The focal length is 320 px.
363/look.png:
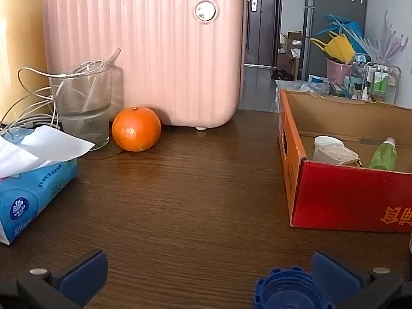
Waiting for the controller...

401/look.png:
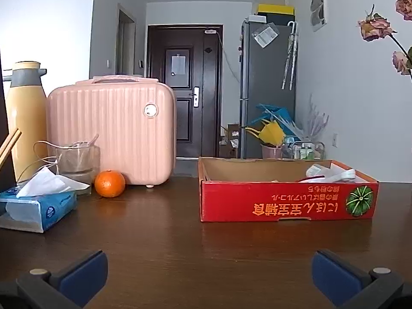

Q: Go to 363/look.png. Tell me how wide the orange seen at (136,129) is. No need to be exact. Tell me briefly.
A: Approximately 0.06 metres.
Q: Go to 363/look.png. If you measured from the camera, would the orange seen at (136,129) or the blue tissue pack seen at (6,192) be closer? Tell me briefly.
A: Pretty sure it's the blue tissue pack.
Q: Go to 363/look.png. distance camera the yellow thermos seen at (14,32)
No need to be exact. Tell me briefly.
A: Close to 0.43 metres.
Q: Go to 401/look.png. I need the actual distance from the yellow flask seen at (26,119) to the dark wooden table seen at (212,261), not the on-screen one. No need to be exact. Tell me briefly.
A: The distance is about 0.59 metres.
